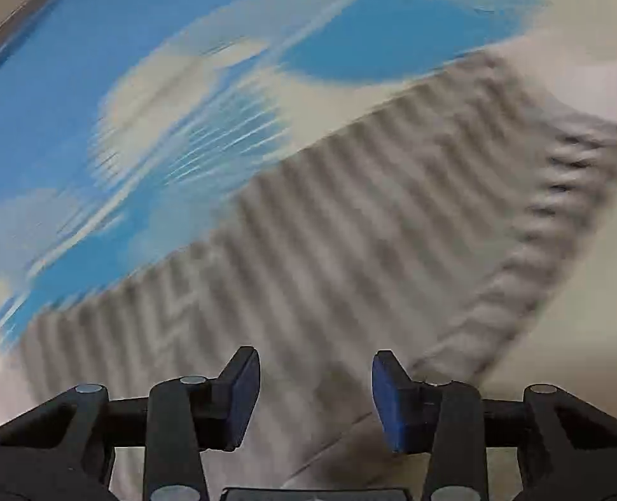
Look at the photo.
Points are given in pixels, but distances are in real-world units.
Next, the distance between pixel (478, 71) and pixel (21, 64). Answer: 71.8 cm
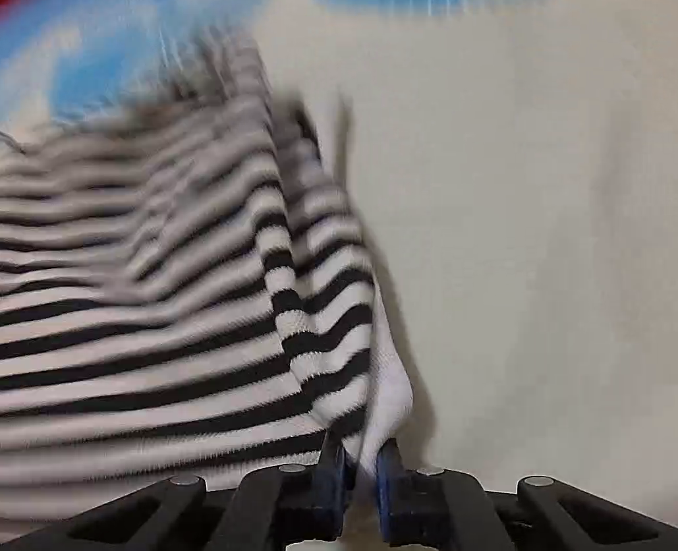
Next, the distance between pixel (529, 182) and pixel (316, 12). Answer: 23.9 cm
